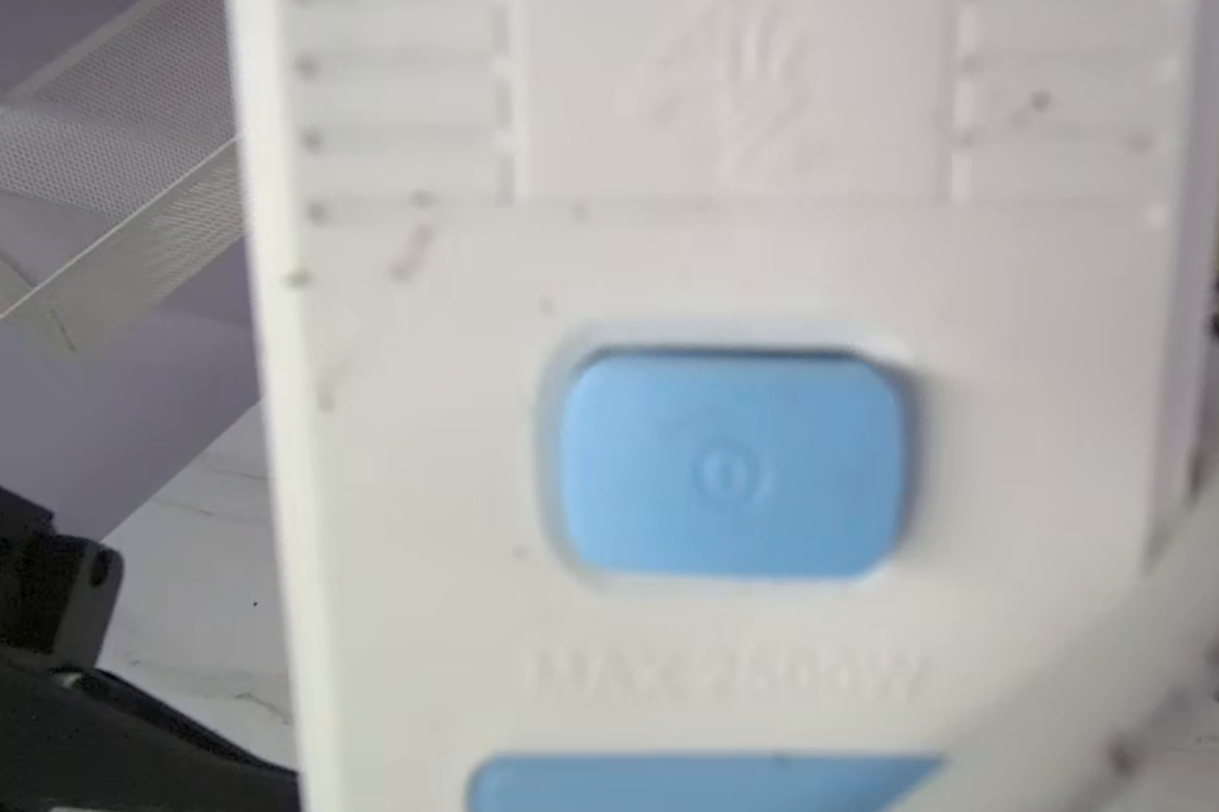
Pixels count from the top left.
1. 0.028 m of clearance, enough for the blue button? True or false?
True.
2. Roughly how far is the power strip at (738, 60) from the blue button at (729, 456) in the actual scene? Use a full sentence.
The power strip at (738, 60) and the blue button at (729, 456) sit about 0.021 m from each other.
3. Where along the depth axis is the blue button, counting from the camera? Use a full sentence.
In camera coordinates, the blue button has a depth of 0.054 m.
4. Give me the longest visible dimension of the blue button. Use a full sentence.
The object referred to as the blue button is roughly 0.021 m long.
